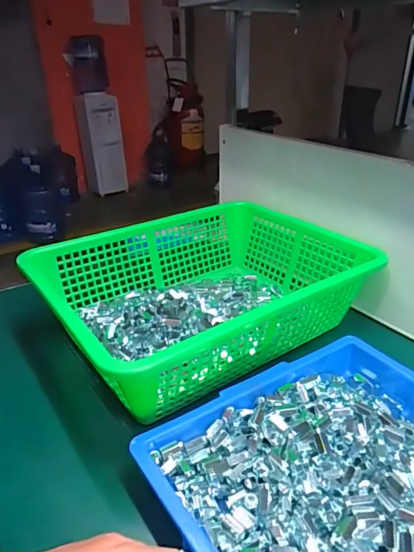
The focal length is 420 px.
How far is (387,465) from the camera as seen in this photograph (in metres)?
0.347

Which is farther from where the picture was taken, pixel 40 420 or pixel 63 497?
pixel 40 420

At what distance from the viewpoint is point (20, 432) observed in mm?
441

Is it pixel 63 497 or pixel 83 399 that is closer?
pixel 63 497

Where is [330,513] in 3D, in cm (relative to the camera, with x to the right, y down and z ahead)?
(9.6, 18.3, 32.6)

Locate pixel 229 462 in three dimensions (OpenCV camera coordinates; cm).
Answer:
(2.0, 16.6, 37.7)

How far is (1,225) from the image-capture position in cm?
259.9

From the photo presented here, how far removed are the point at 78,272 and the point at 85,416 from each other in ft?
0.715

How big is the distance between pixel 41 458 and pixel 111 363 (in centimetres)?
13.7

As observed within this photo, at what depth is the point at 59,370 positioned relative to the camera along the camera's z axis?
0.518 meters

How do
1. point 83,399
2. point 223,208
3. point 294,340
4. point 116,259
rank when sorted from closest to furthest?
point 83,399
point 294,340
point 116,259
point 223,208

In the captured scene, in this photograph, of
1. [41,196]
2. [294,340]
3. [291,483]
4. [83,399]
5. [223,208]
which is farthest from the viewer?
[41,196]

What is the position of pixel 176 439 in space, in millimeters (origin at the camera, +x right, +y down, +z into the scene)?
(-28, 148, 383)

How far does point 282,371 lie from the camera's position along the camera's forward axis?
1.472 feet

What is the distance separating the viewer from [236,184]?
845 mm

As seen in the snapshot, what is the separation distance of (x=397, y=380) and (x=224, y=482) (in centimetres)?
23.5

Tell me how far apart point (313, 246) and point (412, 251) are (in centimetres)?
13.5

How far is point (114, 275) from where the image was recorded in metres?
0.631

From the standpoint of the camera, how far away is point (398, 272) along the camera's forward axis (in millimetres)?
583

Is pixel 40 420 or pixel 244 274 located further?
pixel 244 274

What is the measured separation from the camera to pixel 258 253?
0.723 m

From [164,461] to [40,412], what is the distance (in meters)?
0.177

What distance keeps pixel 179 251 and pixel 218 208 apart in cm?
10.4
